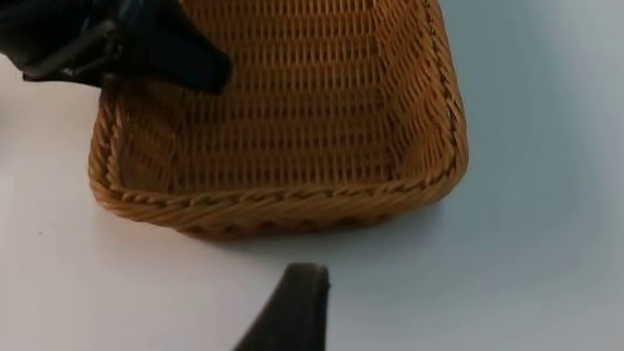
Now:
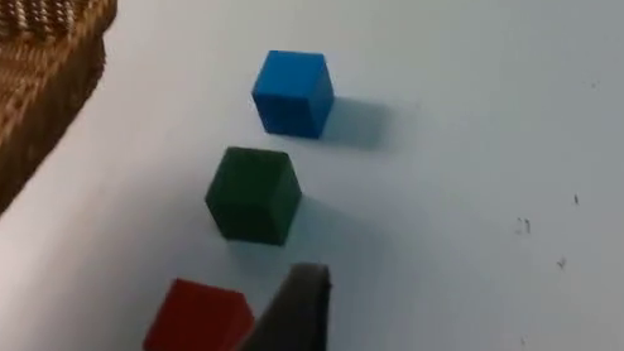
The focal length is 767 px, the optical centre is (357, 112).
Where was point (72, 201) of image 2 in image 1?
out of view
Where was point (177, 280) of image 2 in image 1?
out of view
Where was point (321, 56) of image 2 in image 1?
out of view
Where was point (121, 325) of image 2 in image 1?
out of view
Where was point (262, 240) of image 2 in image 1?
out of view
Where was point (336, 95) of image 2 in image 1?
out of view
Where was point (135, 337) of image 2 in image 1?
out of view
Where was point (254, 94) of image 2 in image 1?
out of view
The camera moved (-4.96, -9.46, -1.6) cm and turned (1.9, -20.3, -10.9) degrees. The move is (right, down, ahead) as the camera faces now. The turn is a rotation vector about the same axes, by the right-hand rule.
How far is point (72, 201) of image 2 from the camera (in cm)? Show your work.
In image 1: out of view, so can't triangulate
Depth ≈ 63.8 cm
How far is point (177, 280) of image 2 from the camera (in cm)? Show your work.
In image 1: out of view, so can't triangulate
Depth ≈ 51.0 cm
